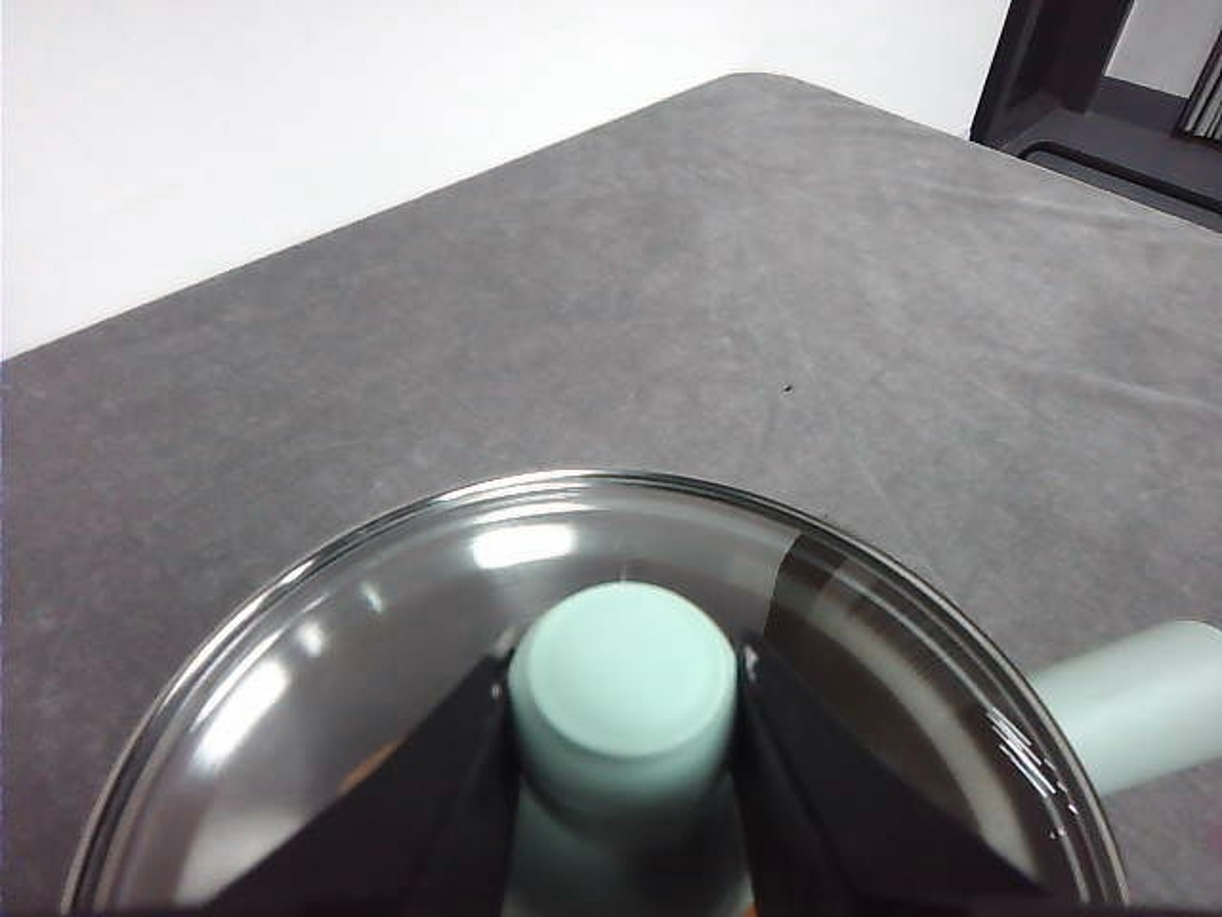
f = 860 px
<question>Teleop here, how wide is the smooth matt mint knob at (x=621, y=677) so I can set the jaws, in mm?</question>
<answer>26</answer>
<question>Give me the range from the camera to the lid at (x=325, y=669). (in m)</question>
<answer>0.160</answer>
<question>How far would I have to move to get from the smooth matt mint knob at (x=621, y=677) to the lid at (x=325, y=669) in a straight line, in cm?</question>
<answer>8.2</answer>
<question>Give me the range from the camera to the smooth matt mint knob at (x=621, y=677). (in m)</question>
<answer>0.099</answer>
